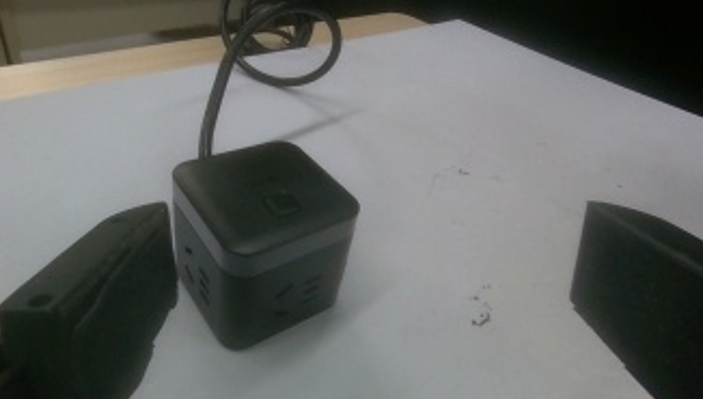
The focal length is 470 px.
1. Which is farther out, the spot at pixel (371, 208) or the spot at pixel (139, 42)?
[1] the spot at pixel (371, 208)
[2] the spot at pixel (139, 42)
[2] the spot at pixel (139, 42)
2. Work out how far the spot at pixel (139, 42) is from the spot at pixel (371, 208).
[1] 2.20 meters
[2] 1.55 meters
[2] 1.55 meters
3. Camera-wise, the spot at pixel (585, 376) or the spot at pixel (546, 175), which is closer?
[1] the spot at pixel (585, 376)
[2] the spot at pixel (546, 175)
[1] the spot at pixel (585, 376)
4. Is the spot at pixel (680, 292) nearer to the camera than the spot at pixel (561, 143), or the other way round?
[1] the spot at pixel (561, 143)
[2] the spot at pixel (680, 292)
[2] the spot at pixel (680, 292)
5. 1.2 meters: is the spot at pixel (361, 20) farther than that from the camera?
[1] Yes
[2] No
[2] No
